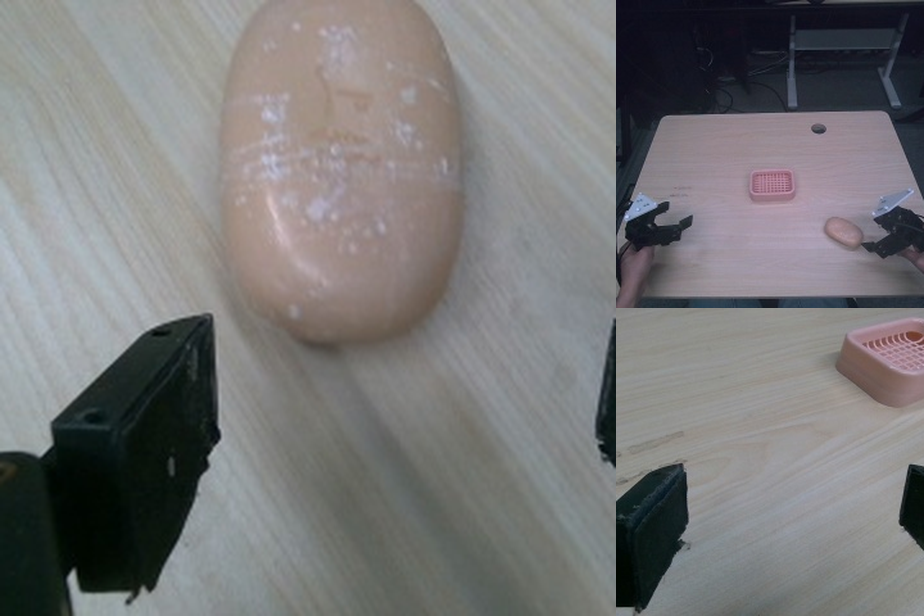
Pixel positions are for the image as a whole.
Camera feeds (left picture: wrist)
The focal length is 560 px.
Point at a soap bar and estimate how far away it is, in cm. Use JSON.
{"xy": [339, 165], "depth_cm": 12.0}
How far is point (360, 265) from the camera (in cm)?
11.8
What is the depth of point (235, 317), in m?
0.143
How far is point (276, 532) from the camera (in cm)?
13.4
